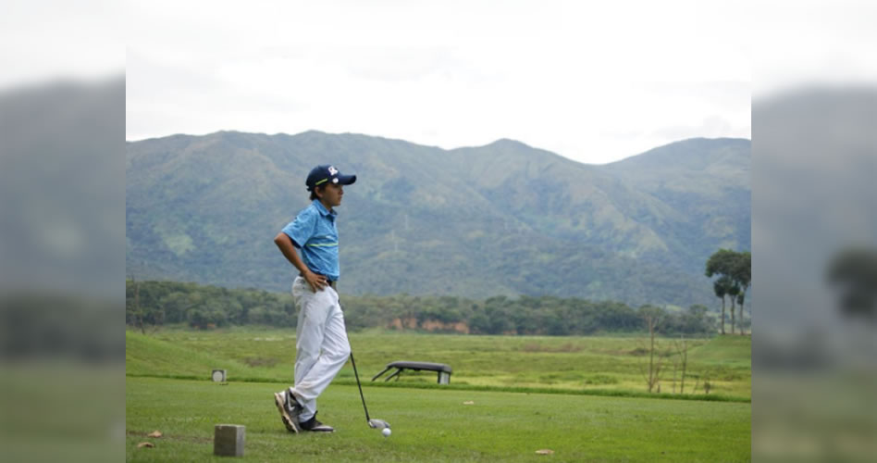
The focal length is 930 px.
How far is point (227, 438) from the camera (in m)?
5.96
